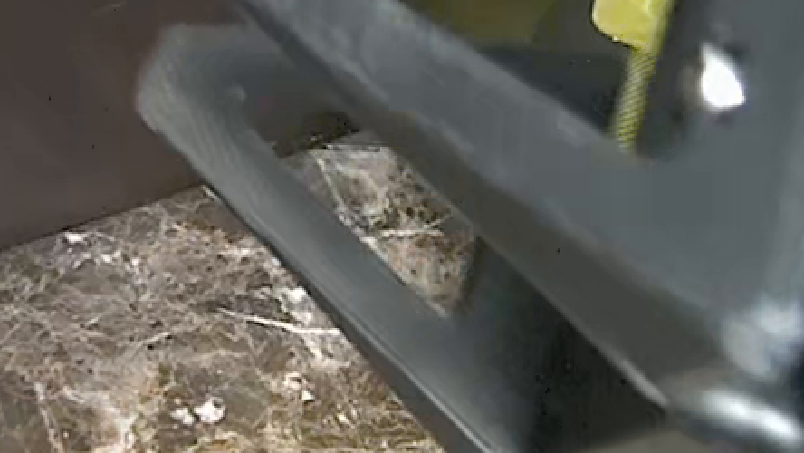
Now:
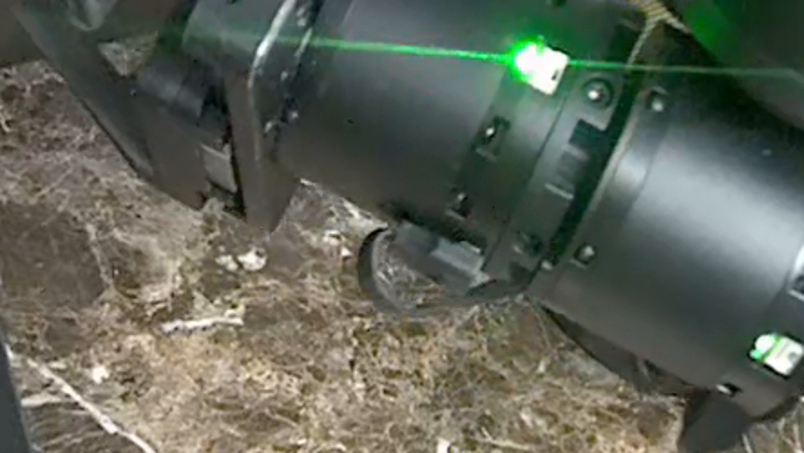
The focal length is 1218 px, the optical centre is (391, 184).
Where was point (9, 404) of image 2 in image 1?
out of view
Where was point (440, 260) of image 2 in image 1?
moved
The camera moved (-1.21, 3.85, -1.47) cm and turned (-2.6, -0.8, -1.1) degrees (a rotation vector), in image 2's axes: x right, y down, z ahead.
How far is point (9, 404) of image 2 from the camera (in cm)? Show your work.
Match in image 1: out of view, so can't triangulate
Depth ≈ 48.1 cm
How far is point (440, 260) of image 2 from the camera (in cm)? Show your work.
Match in image 1: it moved, so can't triangulate
Depth ≈ 21.0 cm
